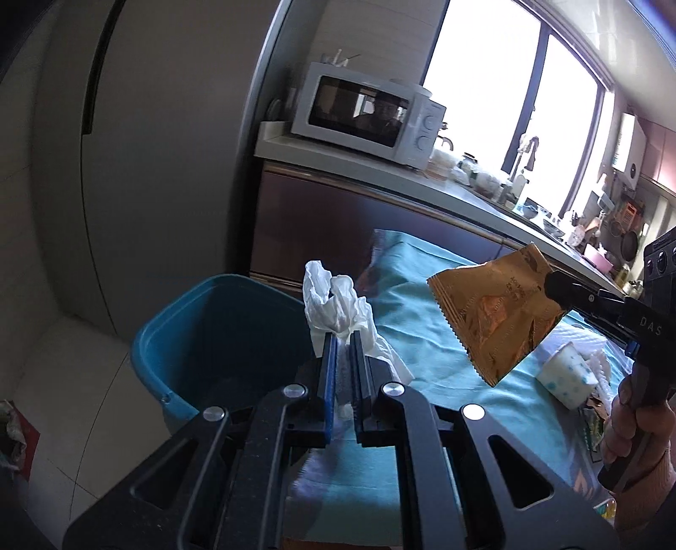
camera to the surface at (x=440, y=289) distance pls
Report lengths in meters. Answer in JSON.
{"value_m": 0.165}
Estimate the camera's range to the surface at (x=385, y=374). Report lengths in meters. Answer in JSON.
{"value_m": 0.091}
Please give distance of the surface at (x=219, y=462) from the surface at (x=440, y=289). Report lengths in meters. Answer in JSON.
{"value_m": 0.157}
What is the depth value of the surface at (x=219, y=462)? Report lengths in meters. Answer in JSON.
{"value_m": 0.051}
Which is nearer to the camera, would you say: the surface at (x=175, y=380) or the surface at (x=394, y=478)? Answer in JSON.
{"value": "surface at (x=394, y=478)"}
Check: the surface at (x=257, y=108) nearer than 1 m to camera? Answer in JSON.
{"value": true}
